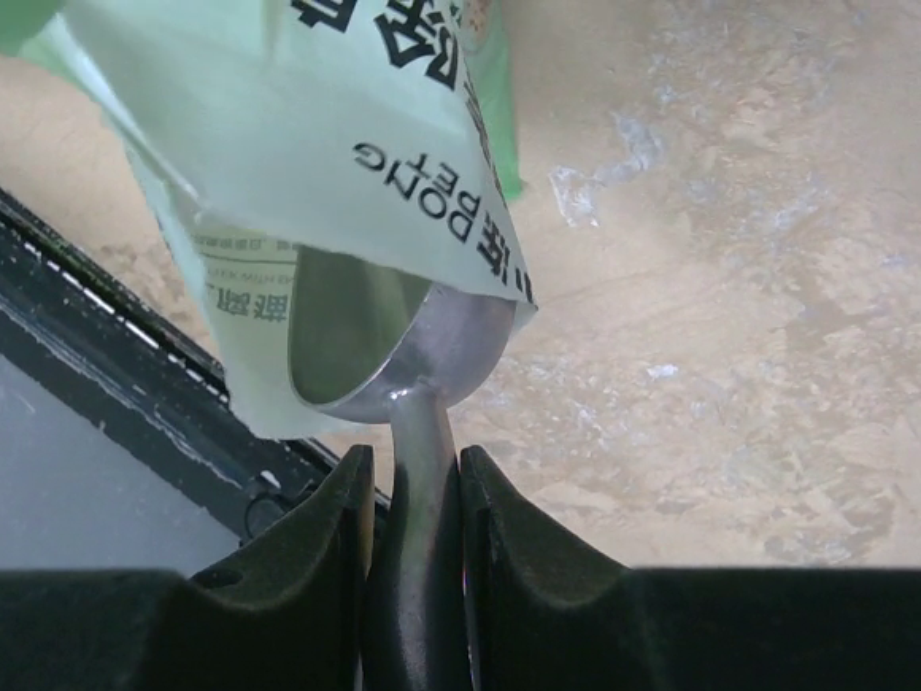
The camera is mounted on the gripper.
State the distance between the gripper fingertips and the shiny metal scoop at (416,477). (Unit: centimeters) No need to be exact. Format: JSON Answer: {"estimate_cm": 2}
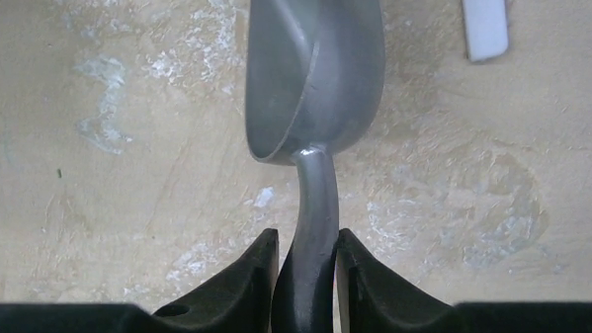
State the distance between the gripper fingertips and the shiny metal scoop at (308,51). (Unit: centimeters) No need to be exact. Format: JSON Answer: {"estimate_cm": 7}
